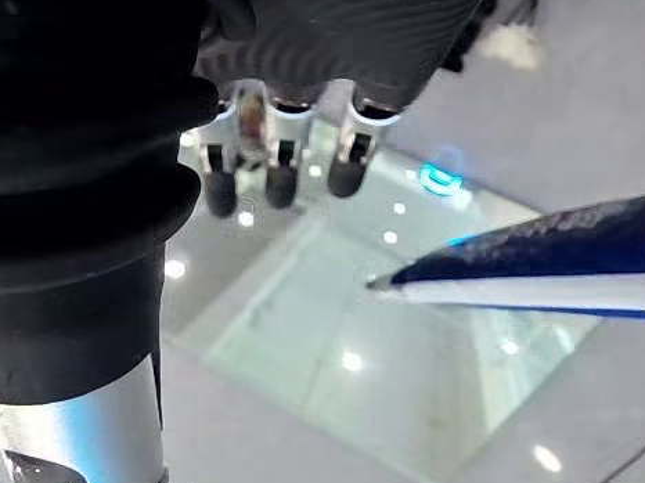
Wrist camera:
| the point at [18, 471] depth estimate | 5.7 centimetres. |
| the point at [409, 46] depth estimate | 7.3 centimetres. |
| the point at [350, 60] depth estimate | 7.0 centimetres. |
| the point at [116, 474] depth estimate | 5.9 centimetres. |
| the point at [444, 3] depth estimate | 6.9 centimetres. |
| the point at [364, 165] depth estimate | 18.6 centimetres. |
